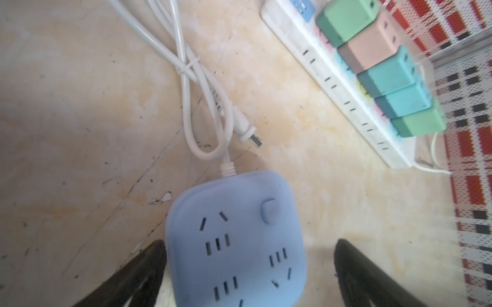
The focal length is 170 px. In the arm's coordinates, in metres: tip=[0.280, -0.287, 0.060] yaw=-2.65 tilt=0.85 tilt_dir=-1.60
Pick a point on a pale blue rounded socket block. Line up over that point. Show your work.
Pale blue rounded socket block: at (234, 244)
Going straight down, the gripper lands at: (232, 240)
Error right in the picture ≈ 0.002 m
Error up in the picture ≈ -0.002 m
Picture right, in the arm's axes = (cos(yaw), sin(yaw)) = (cos(-2.65), sin(-2.65)) = (-0.882, -0.472)
Picture up, in the arm's axes = (-sin(yaw), cos(yaw)) = (0.472, -0.882)
Move = error right × picture right + error up × picture up = 0.002 × (-0.882, -0.472) + (-0.002) × (0.472, -0.882) = (-0.003, 0.001) m
Target = tip + move = (0.280, -0.287) + (-0.003, 0.001) = (0.277, -0.286) m
Length of the move = √((-0.003)² + 0.001²) = 0.003 m
Lined up already (within 0.02 m)? 0.003 < 0.02, so yes
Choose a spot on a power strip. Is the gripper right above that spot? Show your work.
Power strip: at (284, 14)
Going straight down, the gripper lands at: (232, 240)
Error right in the picture ≈ 0.053 m
Error up in the picture ≈ 0.203 m
Picture right, in the arm's axes = (cos(yaw), sin(yaw)) = (cos(-2.65), sin(-2.65)) = (-0.882, -0.472)
Picture up, in the arm's axes = (-sin(yaw), cos(yaw)) = (0.472, -0.882)
Move = error right × picture right + error up × picture up = 0.053 × (-0.882, -0.472) + 0.203 × (0.472, -0.882) = (0.049, -0.204) m
Target = tip + move = (0.280, -0.287) + (0.049, -0.204) = (0.329, -0.491) m
Length of the move = √(0.049² + (-0.204)²) = 0.210 m
Lined up (within 0.02 m)? 0.210 ≥ 0.02, so no
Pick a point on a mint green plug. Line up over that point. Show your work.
Mint green plug: at (426, 122)
Going straight down, the gripper lands at: (232, 240)
Error right in the picture ≈ 0.252 m
Error up in the picture ≈ 0.115 m
Picture right, in the arm's axes = (cos(yaw), sin(yaw)) = (cos(-2.65), sin(-2.65)) = (-0.882, -0.472)
Picture up, in the arm's axes = (-sin(yaw), cos(yaw)) = (0.472, -0.882)
Move = error right × picture right + error up × picture up = 0.252 × (-0.882, -0.472) + 0.115 × (0.472, -0.882) = (-0.168, -0.220) m
Target = tip + move = (0.280, -0.287) + (-0.168, -0.220) = (0.112, -0.507) m
Length of the move = √((-0.168)² + (-0.220)²) = 0.277 m
Lined up already (within 0.02 m)? 0.277 ≥ 0.02, so no
